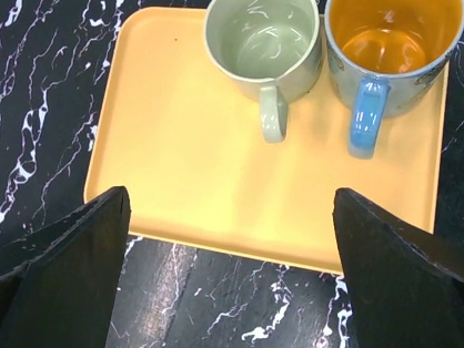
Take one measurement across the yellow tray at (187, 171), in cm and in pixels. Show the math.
Physical size ≈ 30.8 cm
Opposite edges: (101, 109), (438, 173)
Size in the image = √((438 - 101)² + (173 - 109)²) = 343 px
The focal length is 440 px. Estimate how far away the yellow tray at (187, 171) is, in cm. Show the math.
Depth = focal length · physical size / size in the image = 440 · 30.8 / 343 = 39.5 cm
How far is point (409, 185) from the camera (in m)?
0.353
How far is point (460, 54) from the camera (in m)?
0.367
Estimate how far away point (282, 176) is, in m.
0.379
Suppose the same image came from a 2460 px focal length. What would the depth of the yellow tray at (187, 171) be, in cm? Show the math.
Depth = focal length · physical size / size in the image = 2460 · 30.8 / 343 = 220.9 cm
